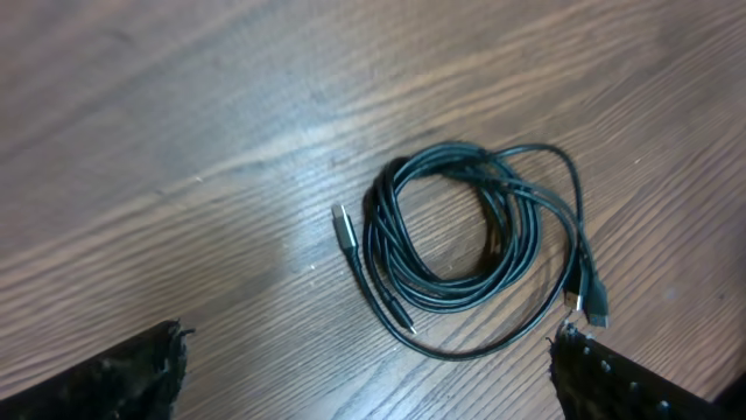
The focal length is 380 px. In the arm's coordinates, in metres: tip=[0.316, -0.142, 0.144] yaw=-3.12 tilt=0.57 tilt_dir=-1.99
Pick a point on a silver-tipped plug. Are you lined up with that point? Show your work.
Silver-tipped plug: pixel (342, 222)
Spot straight below the gripper: (308, 274)
Gap right in the image ≈ 0.021 m
Gap up in the image ≈ 0.034 m
Image right, in the arm's axes = (cos(yaw), sin(yaw)) = (cos(-3.12), sin(-3.12)) = (-1.000, -0.022)
Image up, in the arm's axes = (-sin(yaw), cos(yaw)) = (0.022, -1.000)
Move = gap right * image right + gap up * image up = 0.021 * (-1.000, -0.022) + 0.034 * (0.022, -1.000) = (-0.020, -0.034) m
Target = tip + move = (0.316, -0.142) + (-0.020, -0.034) = (0.296, -0.176) m
Distance to move = sqrt((-0.020)^2 + (-0.034)^2) = 0.039 m
Lined up (within 0.02 m)? 0.039 >= 0.02, so no
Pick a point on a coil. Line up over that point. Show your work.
Coil: pixel (449, 158)
Spot straight below the gripper: (308, 274)
Gap right in the image ≈ 0.090 m
Gap up in the image ≈ 0.077 m
Image right, in the arm's axes = (cos(yaw), sin(yaw)) = (cos(-3.12), sin(-3.12)) = (-1.000, -0.022)
Image up, in the arm's axes = (-sin(yaw), cos(yaw)) = (0.022, -1.000)
Move = gap right * image right + gap up * image up = 0.090 * (-1.000, -0.022) + 0.077 * (0.022, -1.000) = (-0.088, -0.079) m
Target = tip + move = (0.316, -0.142) + (-0.088, -0.079) = (0.228, -0.221) m
Distance to move = sqrt((-0.088)^2 + (-0.079)^2) = 0.118 m
Lined up before the move (within 0.02 m)? 0.118 >= 0.02, so no
